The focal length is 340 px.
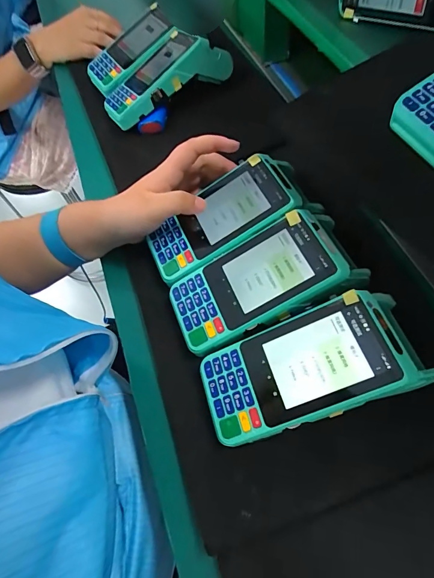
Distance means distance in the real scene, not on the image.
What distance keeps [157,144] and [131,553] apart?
435 millimetres

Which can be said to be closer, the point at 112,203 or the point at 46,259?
the point at 112,203

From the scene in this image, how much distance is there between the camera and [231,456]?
0.27m

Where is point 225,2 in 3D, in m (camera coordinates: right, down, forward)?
(0.013, -0.449, 0.539)

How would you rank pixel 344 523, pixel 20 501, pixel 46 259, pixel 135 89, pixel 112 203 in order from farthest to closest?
1. pixel 135 89
2. pixel 46 259
3. pixel 112 203
4. pixel 344 523
5. pixel 20 501

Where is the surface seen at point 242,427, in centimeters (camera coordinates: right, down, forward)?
(1.9, 10.2, 25.4)

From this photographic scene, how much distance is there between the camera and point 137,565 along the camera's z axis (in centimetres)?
28.4

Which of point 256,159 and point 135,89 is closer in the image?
point 256,159

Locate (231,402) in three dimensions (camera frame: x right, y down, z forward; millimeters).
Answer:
(11, 87, 265)

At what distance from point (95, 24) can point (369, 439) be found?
655 millimetres

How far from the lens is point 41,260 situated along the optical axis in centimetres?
39.3

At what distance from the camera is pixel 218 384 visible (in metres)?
0.28

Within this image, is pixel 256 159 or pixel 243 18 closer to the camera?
pixel 256 159

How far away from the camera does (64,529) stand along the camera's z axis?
16.9 cm

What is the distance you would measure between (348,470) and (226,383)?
11.2 centimetres

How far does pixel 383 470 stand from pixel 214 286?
0.635 ft

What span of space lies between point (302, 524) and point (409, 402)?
0.12m

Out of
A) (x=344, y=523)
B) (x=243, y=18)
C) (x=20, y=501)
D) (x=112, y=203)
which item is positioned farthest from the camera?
(x=243, y=18)

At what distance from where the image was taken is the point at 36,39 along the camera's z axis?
57.7 cm

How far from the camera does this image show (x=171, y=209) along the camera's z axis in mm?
312

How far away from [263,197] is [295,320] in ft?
0.39

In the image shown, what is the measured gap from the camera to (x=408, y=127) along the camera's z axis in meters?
0.25

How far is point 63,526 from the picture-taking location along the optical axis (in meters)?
0.17
